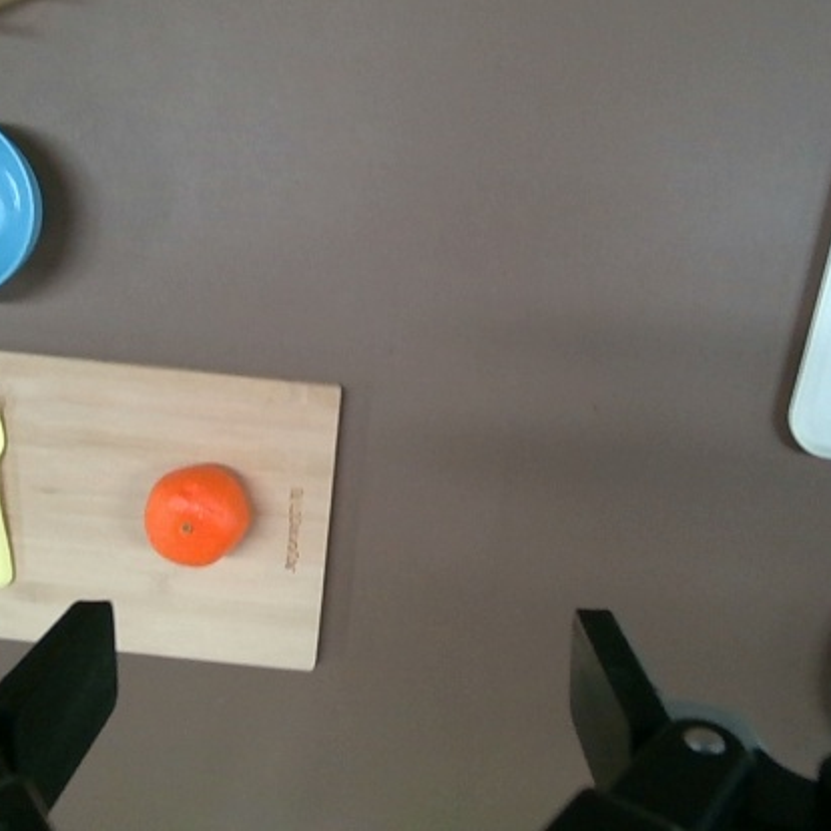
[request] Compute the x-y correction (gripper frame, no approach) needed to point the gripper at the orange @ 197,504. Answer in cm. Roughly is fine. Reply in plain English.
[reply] To center the orange @ 197,504 on the tool axis, the gripper moves 13 centimetres to the left and 8 centimetres down.
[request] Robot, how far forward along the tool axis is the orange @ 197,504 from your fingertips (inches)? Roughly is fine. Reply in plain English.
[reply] Ignoring sideways offset, the orange @ 197,504 is ahead of the fingertips along the gripper's axis by 15 inches.
